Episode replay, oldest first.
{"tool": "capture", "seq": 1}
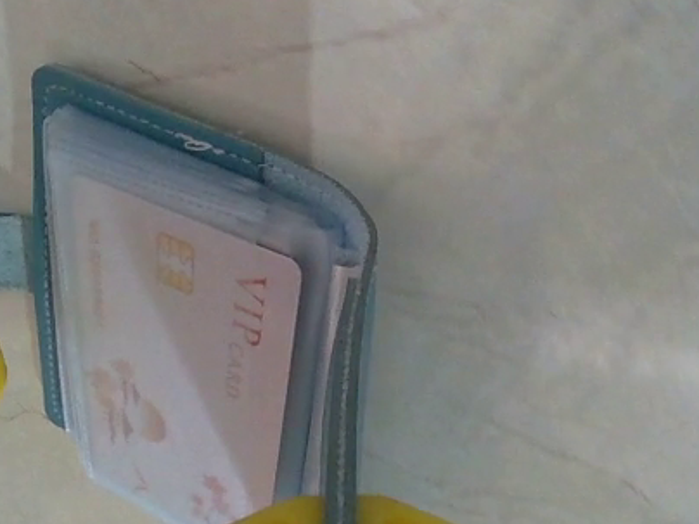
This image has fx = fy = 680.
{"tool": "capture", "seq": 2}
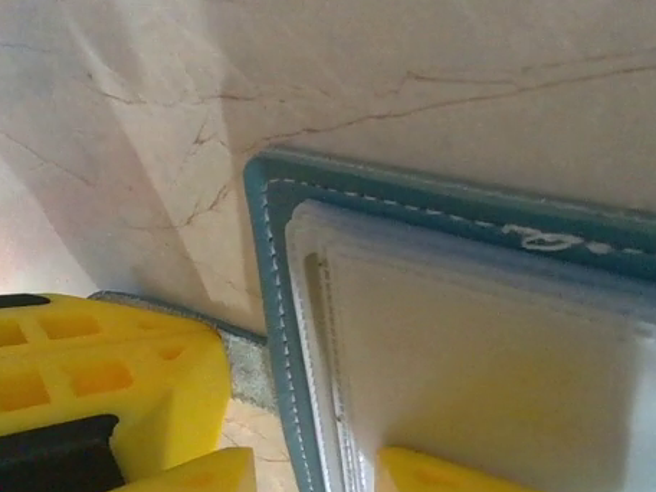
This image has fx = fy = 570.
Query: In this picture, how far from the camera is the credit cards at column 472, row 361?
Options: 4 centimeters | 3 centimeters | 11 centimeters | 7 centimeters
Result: 7 centimeters
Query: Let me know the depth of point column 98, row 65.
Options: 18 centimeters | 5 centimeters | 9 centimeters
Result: 9 centimeters
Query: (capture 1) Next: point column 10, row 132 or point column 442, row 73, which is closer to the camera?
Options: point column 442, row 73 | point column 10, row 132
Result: point column 442, row 73
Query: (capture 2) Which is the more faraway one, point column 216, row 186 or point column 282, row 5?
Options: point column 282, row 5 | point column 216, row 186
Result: point column 216, row 186
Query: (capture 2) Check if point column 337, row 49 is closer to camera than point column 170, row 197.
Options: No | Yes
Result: Yes
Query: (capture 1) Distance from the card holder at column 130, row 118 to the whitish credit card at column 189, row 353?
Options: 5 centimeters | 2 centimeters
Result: 5 centimeters
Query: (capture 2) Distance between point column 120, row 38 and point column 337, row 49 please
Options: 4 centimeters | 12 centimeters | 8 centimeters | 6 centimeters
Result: 4 centimeters
